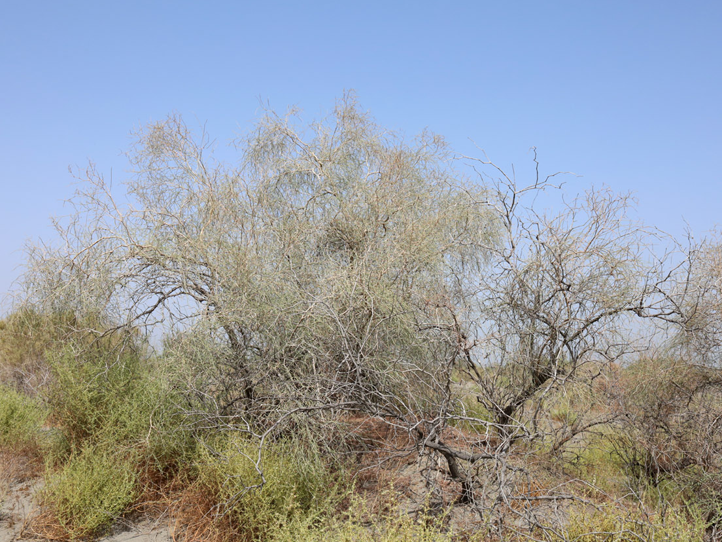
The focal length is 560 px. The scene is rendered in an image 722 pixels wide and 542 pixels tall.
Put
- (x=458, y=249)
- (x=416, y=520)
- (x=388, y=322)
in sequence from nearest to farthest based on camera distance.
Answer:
1. (x=416, y=520)
2. (x=388, y=322)
3. (x=458, y=249)

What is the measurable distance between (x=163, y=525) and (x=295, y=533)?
201 cm

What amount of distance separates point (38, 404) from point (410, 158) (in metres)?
6.36

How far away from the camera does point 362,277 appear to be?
5.53 meters

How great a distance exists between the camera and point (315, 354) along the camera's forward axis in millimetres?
5602

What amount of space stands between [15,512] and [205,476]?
2.24 meters

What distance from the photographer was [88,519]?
5.17 meters

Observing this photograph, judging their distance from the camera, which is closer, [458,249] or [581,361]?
[581,361]

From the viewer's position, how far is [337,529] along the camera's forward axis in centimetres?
433

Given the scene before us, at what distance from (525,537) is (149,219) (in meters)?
5.16

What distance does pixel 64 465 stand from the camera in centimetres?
605

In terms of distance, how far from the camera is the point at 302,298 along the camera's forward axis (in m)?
5.89

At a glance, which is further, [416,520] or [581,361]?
[581,361]

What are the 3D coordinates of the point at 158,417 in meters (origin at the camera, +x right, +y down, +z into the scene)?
(-2.17, 1.57, 6.01)

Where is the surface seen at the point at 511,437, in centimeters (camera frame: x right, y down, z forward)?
(121, 133, 452)

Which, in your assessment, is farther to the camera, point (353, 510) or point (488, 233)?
point (488, 233)

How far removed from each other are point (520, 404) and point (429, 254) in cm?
198

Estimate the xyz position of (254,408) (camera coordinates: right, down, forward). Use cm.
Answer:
(-107, 139, 566)

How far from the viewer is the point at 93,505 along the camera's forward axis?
5339mm

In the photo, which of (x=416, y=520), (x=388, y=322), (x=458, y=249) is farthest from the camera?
(x=458, y=249)

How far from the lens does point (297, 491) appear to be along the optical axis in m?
5.06

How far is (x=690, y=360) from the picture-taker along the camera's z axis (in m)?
5.98

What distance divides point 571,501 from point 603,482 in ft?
3.64
